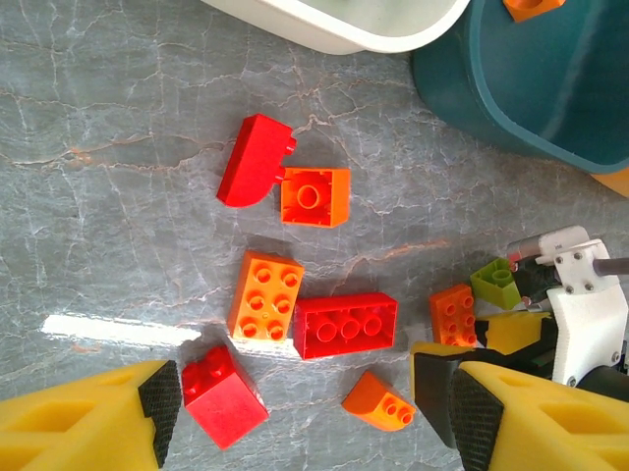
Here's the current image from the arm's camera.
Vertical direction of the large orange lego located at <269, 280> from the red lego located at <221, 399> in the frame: up
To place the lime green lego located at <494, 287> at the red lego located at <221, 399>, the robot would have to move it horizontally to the left in the image.
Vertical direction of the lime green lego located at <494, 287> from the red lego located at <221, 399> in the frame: up
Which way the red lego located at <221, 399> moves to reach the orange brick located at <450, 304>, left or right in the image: right.
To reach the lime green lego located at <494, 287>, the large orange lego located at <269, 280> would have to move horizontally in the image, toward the right.
